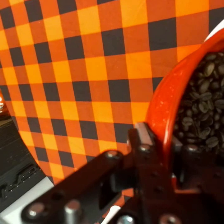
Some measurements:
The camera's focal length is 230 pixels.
For this image, is the camera closer to the spot at pixel (170,98) or not, when compared with the spot at pixel (70,74)?
=> Yes.
How far does the spot at pixel (114,32) lie from the point of view of this shot (millimeters)? No need to be exact. Just the number.
=> 366
What is the true 3D distance from the spot at pixel (120,155) to the spot at pixel (126,28) (millimeters)? No need to be exact. Just the number.
=> 279
Which of the spot at pixel (3,83) and the spot at pixel (120,155) is at the greater distance from the camera?
=> spot at pixel (3,83)
From the camera's point of view, is the spot at pixel (126,28) more than 500 mm away?
=> No.
Give the depth of the spot at pixel (221,74) relative to the camera. (Unit: millimeters) No need to be exact. Just the number.
=> 181
How far apart, point to point, are the spot at pixel (170,98) and the spot at pixel (70,74) (millimeters)? No need to be exact. Just the number.
=> 338
